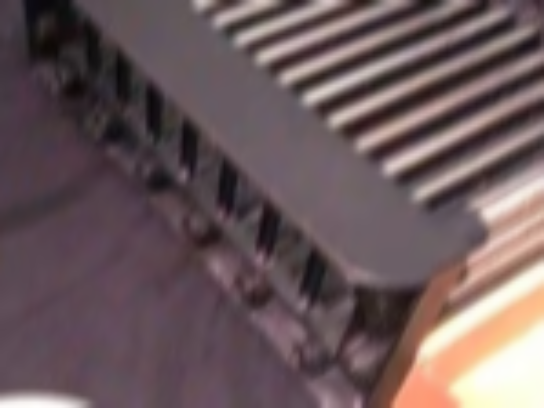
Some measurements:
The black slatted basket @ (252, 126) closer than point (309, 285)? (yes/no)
Yes.

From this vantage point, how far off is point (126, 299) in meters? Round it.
Roughly 0.28 m.

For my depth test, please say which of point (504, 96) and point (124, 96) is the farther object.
The farther one is point (504, 96).

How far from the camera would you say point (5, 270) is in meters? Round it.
Estimated at 0.28 m.

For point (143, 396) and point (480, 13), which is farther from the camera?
Point (480, 13), it's more distant.

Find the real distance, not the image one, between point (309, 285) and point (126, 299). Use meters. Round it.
Roughly 0.07 m in a straight line.

